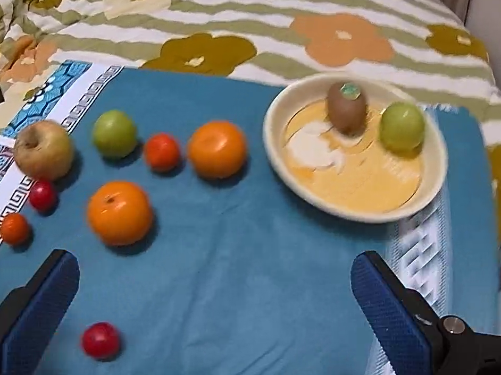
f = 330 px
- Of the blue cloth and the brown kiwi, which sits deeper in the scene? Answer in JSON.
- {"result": "brown kiwi"}
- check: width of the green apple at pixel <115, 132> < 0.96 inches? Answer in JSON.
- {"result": false}
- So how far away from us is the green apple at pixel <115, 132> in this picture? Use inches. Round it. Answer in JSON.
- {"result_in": 13}
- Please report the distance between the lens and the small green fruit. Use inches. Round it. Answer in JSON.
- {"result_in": 12}
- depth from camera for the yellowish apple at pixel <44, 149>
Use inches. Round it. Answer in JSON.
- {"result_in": 12}
